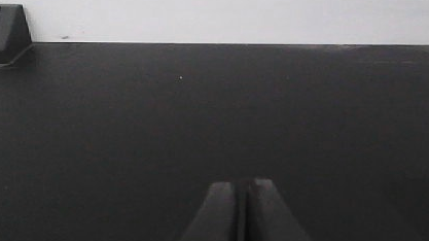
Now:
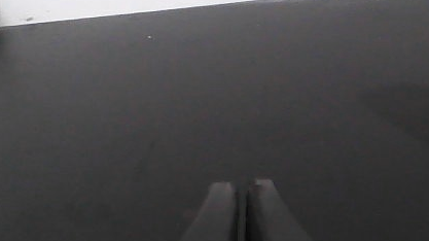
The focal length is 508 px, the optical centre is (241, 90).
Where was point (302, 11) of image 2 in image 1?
[333, 67]
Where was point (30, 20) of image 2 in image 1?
[66, 38]
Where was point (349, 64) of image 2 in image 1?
[375, 142]
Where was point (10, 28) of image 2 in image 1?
[46, 45]
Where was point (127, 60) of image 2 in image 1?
[157, 103]
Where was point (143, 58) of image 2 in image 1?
[174, 103]
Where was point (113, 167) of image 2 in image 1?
[140, 239]
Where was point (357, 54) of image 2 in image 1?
[384, 130]
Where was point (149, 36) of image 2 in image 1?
[181, 76]
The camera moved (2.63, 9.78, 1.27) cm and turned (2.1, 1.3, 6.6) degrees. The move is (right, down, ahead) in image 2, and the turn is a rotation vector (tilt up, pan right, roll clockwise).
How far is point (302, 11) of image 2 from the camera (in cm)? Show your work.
In image 1: (333, 67)
Lens distortion: small
Corrected for the turn = (333, 67) rotated by (-2.1, -1.3, -6.6) degrees = (319, 76)
Parallax in y = 76 - 11 = 65 px
Pixels from centre = 76 - 90 = -14 px
Depth = (focal length · move down - pixels from centre · move ahead) / parallax = (508 · 9.78 - (-14) · 1.27) / 65 = (4968.24 - (-17.78)) / 65 = 4986.02 / 65 = 76.7 cm
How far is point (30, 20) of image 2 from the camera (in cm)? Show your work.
In image 1: (66, 38)
Lens distortion: small
Corrected for the turn = (66, 38) rotated by (-2.1, -1.3, -6.6) degrees = (50, 78)
Parallax in y = 78 - 20 = 58 px
Pixels from centre = 78 - 90 = -12 px
Depth = (focal length · move down - pixels from centre · move ahead) / parallax = (508 · 9.78 - (-12) · 1.27) / 58 = (4968.24 - (-15.24)) / 58 = 4983.48 / 58 = 85.9 cm
